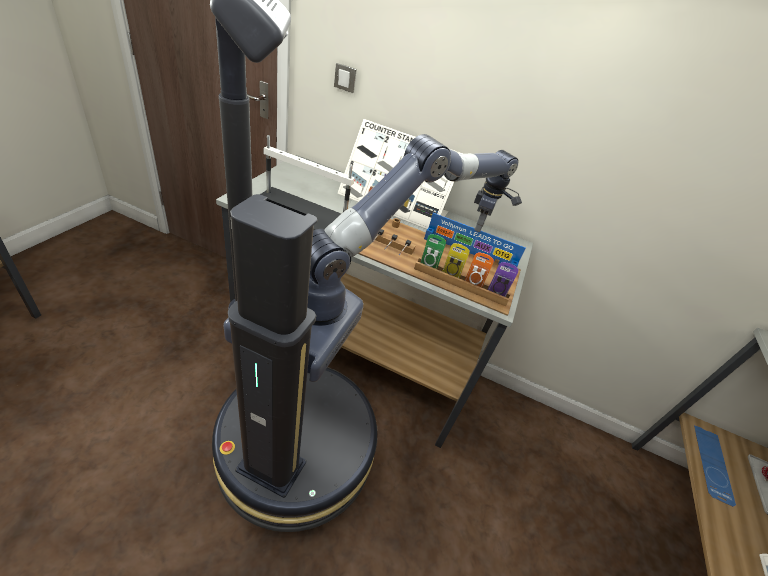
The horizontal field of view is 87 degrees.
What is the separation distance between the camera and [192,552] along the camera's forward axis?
134.4 centimetres

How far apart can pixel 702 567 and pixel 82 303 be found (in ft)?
9.74

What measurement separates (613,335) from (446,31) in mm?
1347

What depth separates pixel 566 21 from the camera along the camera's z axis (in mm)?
1204

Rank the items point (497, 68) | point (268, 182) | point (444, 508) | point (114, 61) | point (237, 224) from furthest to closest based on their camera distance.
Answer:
point (114, 61) → point (444, 508) → point (268, 182) → point (497, 68) → point (237, 224)

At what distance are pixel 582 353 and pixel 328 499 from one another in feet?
4.10

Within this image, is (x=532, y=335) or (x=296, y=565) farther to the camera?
(x=532, y=335)

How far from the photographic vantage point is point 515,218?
1.60 meters

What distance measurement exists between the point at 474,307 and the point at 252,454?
800 millimetres

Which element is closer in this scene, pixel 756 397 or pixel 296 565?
pixel 296 565

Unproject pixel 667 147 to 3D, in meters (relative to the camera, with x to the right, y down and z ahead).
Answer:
(0.891, -0.441, 1.277)

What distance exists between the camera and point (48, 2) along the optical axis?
6.228 feet

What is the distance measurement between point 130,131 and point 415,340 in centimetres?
188.0

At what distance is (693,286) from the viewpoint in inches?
58.15

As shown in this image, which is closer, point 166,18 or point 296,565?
point 296,565

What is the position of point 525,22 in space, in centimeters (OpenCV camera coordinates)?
(43.3, -81.3, 124.4)

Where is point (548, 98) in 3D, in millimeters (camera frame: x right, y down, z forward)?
(539, -620, 1331)

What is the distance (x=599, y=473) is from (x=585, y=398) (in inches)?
12.95

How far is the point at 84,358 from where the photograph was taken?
179.9cm

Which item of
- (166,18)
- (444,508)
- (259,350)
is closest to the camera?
(259,350)

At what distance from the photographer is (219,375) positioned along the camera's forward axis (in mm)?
1856

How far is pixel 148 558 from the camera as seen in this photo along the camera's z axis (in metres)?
1.31

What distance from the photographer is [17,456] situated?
4.799 feet
